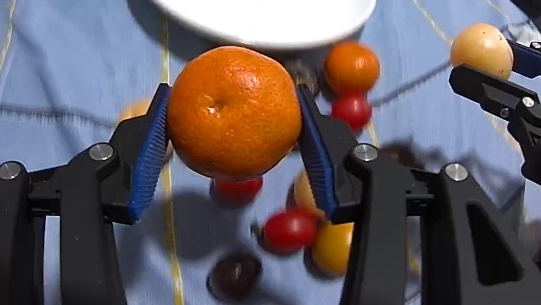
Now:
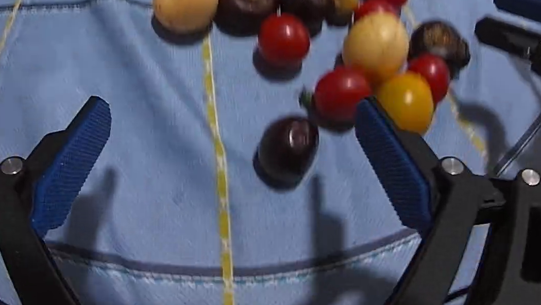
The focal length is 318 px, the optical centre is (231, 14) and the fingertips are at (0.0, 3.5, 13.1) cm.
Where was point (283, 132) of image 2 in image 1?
[230, 272]
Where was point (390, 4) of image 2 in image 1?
[351, 127]
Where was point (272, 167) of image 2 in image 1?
[220, 294]
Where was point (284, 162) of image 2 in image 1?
[230, 292]
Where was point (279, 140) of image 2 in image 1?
[225, 278]
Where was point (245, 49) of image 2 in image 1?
[203, 181]
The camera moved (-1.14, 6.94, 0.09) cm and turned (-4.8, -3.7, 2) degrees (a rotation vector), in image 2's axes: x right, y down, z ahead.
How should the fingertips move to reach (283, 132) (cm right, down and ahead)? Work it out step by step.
Same point in image 1: (230, 272)
Lens distortion: too large to triangulate
Depth by eye ≈ 13.2 cm
Right of the camera ≈ 2.3 cm
Down from the camera ≈ 5.2 cm
From the fingertips = (right, down, depth) − fingertips = (2.3, 5.2, 13.2) − (0.0, 3.5, 13.1) = (2.3, 1.7, 0.1) cm
If I closed now, would that point be between the fingertips? maybe
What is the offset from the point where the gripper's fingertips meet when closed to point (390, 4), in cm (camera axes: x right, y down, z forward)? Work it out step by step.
Same point in image 1: (351, 127)
Lens distortion: too large to triangulate
Depth by eye ≈ 19.3 cm
Right of the camera ≈ 10.6 cm
Down from the camera ≈ -0.6 cm
From the fingertips = (right, down, depth) − fingertips = (10.6, -0.6, 19.3) − (0.0, 3.5, 13.1) = (10.6, -4.1, 6.2) cm
If I closed now, would that point be between the fingertips? no
